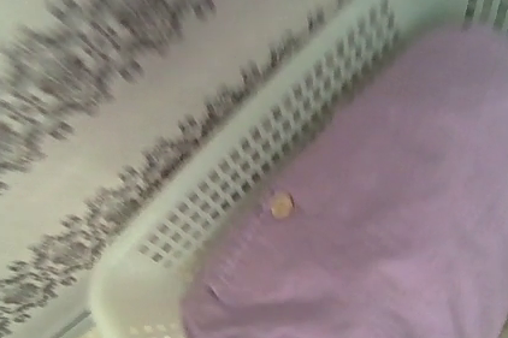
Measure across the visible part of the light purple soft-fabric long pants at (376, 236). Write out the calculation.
Actual size ≈ 15.5 cm
Opposite edges: (276, 175), (505, 316)
Size in the image = √((505 − 276)² + (316 − 175)²) = 269 px
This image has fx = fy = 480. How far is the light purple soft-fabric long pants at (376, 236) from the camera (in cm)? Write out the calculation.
Depth = focal length × actual size / size in the image = 480 × 15.5 / 269 = 27.7 cm
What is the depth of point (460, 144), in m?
0.27
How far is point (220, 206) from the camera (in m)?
0.37
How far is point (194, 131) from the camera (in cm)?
35.8
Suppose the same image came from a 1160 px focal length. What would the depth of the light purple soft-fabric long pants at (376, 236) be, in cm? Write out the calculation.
Depth = focal length × actual size / size in the image = 1160 × 15.5 / 269 = 66.8 cm
